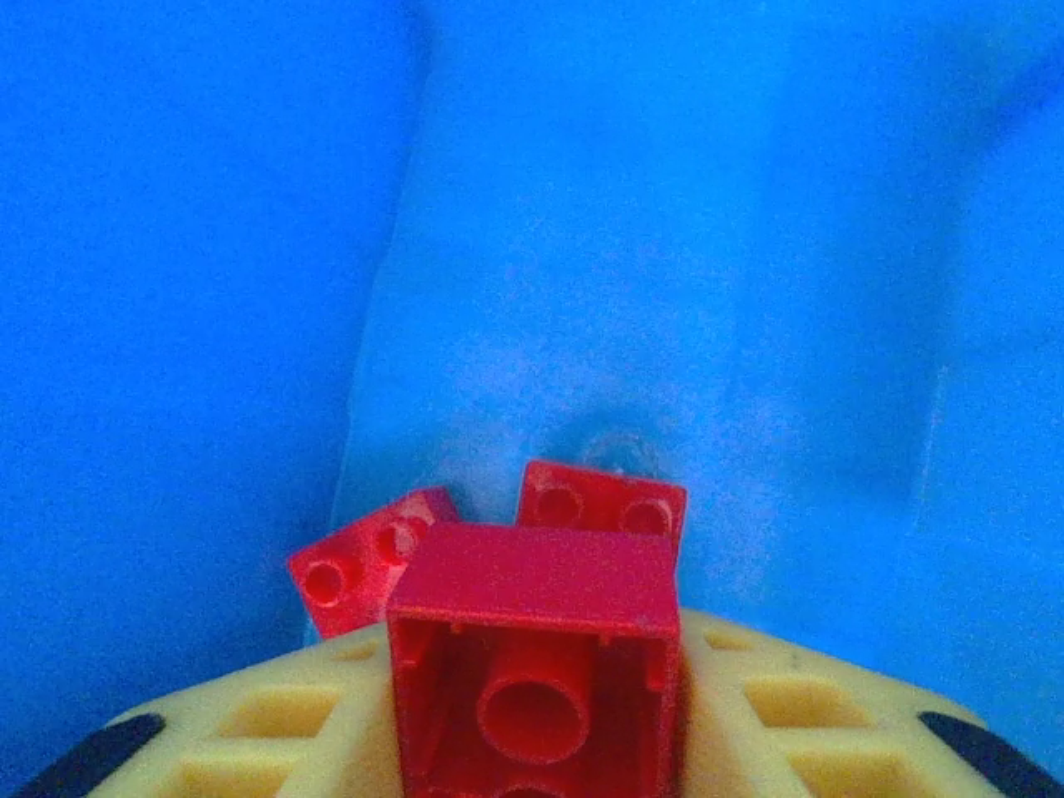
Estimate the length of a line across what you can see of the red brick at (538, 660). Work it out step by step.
Physical size ≈ 3.1 cm
Endpoints: (391, 660), (680, 660)
Size in pixels = 680 - 391 = 289 px
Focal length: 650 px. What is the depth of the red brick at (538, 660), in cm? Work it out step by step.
Distance = focal length × physical size / size in pixels = 650 × 3.1 / 289 = 7.0 cm
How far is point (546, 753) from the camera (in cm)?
7.3
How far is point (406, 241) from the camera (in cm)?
15.1
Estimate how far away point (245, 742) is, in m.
0.06
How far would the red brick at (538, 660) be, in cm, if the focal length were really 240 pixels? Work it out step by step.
Distance = focal length × physical size / size in pixels = 240 × 3.1 / 289 = 2.6 cm
